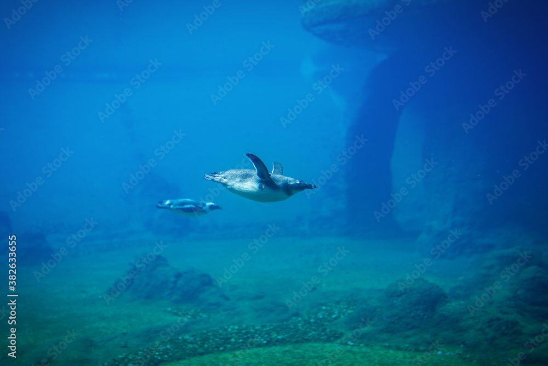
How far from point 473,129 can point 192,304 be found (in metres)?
16.3

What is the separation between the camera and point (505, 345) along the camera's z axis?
459cm

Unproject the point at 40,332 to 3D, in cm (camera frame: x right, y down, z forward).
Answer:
(-469, 300, 595)

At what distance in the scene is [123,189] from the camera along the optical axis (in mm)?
37000

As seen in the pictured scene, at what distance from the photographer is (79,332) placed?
598cm

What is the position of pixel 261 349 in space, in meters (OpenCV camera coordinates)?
(-0.22, 2.79, 4.98)

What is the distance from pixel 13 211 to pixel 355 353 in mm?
44651

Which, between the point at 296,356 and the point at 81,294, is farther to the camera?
the point at 81,294

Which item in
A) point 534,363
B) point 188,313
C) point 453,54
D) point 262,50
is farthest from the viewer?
point 262,50

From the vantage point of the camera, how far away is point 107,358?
477 cm

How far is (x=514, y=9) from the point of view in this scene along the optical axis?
45.9 ft

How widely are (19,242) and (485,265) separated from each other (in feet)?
74.7

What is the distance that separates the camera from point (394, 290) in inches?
259

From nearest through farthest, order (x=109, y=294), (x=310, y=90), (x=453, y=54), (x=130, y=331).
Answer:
1. (x=130, y=331)
2. (x=109, y=294)
3. (x=453, y=54)
4. (x=310, y=90)

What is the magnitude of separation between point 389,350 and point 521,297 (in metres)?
3.32

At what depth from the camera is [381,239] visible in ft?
56.4

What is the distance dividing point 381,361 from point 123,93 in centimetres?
5135

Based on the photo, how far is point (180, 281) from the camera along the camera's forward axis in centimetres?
903

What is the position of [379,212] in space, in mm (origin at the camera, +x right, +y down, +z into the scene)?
(7154, 1970, 20094)

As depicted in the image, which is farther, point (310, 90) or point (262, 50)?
point (310, 90)

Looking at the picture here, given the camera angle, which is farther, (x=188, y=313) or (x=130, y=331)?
(x=188, y=313)

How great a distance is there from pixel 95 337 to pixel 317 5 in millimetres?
18678

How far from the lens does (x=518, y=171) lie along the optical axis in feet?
50.9
